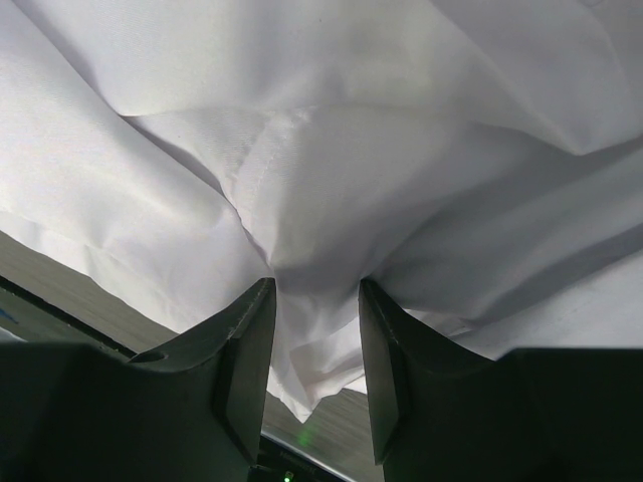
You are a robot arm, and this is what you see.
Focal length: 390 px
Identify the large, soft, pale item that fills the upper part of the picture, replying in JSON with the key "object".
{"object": "crumpled white cloth"}
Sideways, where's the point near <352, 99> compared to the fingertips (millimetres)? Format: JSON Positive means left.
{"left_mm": -10}
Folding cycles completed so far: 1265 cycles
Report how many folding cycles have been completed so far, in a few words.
1265 cycles
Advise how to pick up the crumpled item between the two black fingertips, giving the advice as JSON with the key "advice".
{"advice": "Pinch a raised fold gently and lift slowly so it does not snag or slip."}
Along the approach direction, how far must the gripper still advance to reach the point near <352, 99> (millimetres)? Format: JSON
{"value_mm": 6}
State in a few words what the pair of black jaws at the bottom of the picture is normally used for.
gripping and picking things up
